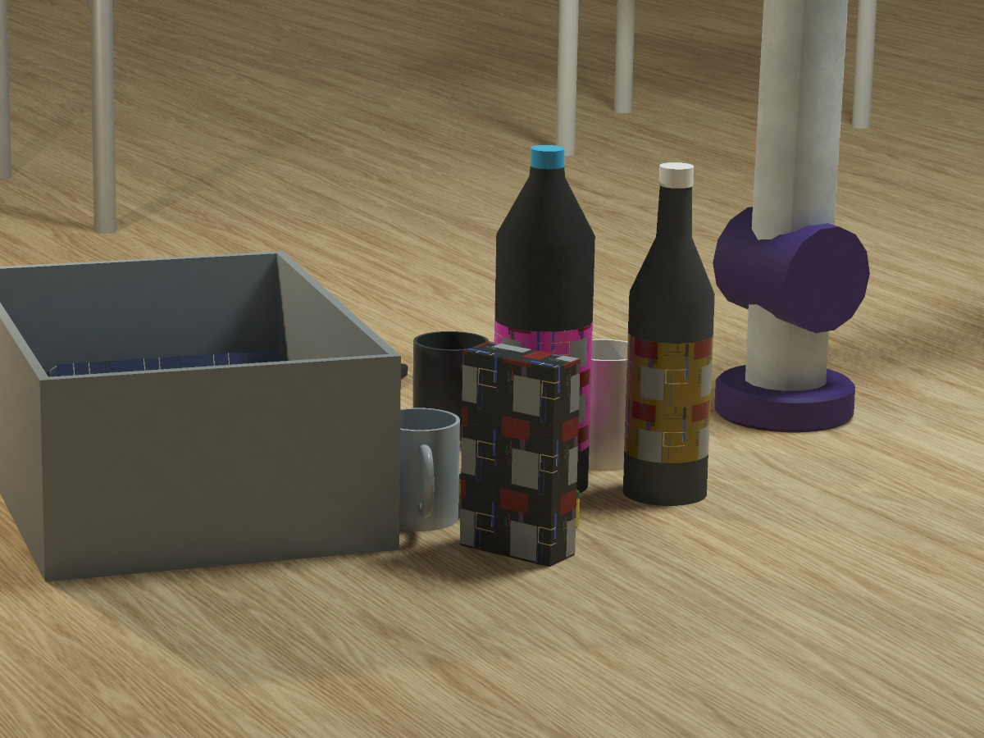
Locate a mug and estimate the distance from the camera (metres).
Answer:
(429, 469), 2.353 metres

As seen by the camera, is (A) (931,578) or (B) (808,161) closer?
(A) (931,578)

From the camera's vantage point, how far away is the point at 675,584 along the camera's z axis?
7.491 feet

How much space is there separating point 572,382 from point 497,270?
8.27 inches

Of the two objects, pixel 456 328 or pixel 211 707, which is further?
pixel 456 328

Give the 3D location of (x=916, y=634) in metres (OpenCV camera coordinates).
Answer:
(0.333, 0.208, 2.181)

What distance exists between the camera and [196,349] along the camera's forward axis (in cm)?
266.4

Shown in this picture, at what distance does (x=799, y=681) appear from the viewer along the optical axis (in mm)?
2080

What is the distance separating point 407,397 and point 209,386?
0.564 metres

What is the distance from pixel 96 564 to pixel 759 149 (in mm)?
809

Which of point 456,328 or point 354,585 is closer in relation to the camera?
point 354,585

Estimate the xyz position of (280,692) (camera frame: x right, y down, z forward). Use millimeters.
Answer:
(-155, 237, 2041)

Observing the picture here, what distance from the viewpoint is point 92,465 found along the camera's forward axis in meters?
2.249

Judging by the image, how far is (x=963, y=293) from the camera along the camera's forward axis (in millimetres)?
3283

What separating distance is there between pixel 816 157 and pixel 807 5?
14.7 centimetres

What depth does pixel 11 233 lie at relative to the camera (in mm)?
3501

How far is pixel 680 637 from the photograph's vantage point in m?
2.165

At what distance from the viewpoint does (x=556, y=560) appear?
2324mm
